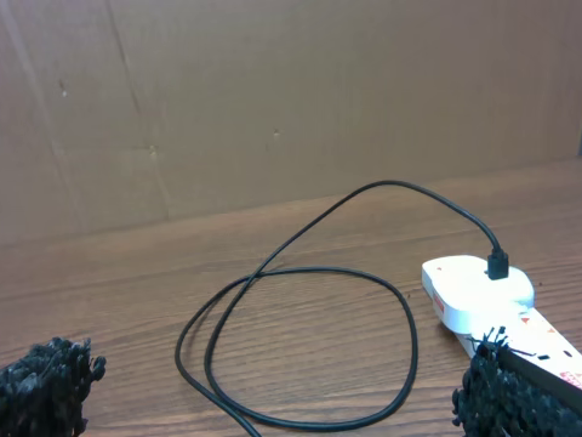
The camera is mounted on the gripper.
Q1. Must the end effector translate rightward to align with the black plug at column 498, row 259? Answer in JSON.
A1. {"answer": true}

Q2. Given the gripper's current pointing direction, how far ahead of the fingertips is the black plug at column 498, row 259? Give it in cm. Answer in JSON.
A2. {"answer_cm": 18.9}

